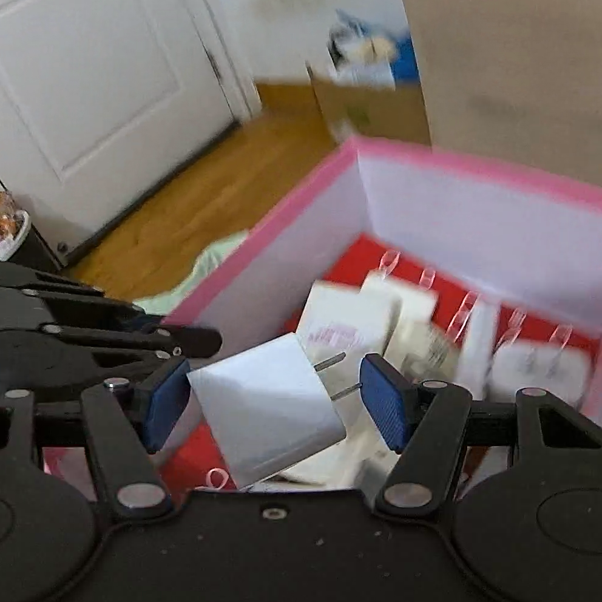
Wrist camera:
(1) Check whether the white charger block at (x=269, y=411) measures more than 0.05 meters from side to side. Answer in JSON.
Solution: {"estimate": false}
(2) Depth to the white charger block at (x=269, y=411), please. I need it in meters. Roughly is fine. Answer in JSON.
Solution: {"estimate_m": 0.13}
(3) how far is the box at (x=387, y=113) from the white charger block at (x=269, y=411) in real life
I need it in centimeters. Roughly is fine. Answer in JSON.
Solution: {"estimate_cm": 83}
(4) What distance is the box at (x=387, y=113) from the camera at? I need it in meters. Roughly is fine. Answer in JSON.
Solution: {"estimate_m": 0.85}
